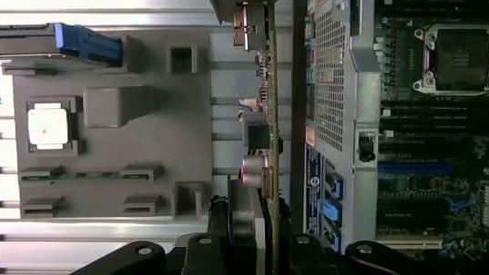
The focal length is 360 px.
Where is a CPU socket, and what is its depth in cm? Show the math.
Position in the image: (462, 54)
Opposite edges: (458, 95), (460, 26)
Span in the image = sqrt((460 - 458)^2 + (95 - 26)^2) = 69 px
Physical span: about 7.3 cm
Depth = focal length * physical span / span in the image = 360 * 7.3 / 69 = 38.1 cm
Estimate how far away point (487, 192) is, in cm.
38.3
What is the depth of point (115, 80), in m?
0.396
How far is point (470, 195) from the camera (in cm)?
38.8
